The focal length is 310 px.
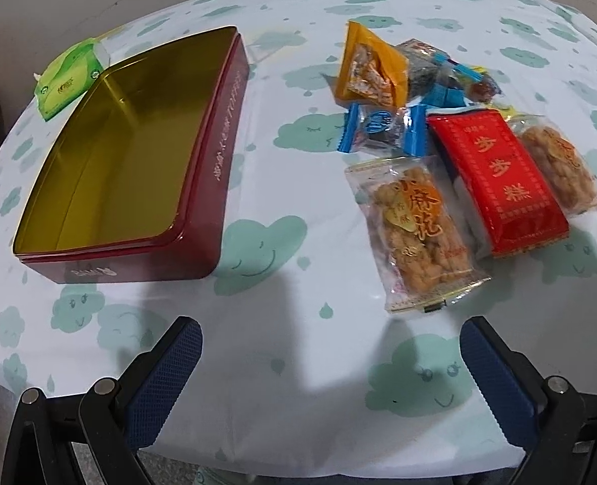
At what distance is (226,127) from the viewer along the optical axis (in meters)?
0.213

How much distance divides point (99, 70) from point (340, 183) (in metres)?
0.432

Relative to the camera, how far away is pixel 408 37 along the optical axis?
0.277 meters

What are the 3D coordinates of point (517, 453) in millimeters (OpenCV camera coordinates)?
(112, 116, 106)

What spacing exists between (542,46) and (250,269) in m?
0.456

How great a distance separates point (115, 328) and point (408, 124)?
0.789 ft

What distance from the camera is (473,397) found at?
12.7 centimetres

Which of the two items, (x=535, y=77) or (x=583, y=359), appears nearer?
(x=583, y=359)

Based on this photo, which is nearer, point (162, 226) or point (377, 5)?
point (162, 226)

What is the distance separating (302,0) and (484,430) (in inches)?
21.06

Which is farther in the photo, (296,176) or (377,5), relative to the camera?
(377,5)

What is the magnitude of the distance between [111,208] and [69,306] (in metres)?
0.089

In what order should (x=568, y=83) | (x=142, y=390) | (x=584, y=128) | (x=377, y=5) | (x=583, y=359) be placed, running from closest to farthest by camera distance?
(x=142, y=390) < (x=583, y=359) < (x=584, y=128) < (x=568, y=83) < (x=377, y=5)

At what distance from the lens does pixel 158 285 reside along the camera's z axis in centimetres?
18.7

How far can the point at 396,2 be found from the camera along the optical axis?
33.1 centimetres

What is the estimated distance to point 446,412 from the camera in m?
0.127

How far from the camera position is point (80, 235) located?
0.221 meters

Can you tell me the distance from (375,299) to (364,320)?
1.3 centimetres

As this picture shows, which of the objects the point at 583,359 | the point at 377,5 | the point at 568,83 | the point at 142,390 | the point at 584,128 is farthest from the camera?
the point at 377,5

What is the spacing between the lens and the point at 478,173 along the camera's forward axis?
152mm

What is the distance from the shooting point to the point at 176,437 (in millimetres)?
142

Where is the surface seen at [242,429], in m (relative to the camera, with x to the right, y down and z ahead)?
(-0.032, 0.099, 0.141)

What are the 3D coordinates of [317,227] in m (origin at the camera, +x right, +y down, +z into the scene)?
(0.011, -0.009, 0.187)
